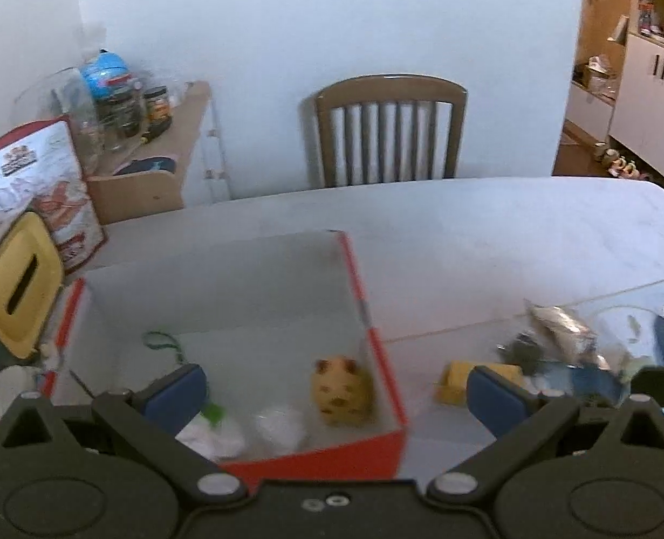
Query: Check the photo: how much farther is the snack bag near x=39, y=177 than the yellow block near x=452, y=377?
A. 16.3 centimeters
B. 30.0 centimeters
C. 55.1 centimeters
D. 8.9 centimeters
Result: D.
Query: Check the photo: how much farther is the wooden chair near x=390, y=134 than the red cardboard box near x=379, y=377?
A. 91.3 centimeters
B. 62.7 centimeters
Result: A.
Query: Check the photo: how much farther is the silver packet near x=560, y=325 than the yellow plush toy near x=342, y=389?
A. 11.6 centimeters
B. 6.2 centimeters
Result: B.
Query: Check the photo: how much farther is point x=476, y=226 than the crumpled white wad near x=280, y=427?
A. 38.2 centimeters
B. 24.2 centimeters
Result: B.
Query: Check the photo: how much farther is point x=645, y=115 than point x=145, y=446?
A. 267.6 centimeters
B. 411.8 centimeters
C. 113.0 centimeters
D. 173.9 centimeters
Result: D.
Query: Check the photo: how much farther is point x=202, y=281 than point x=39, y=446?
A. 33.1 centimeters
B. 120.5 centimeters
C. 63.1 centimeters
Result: A.
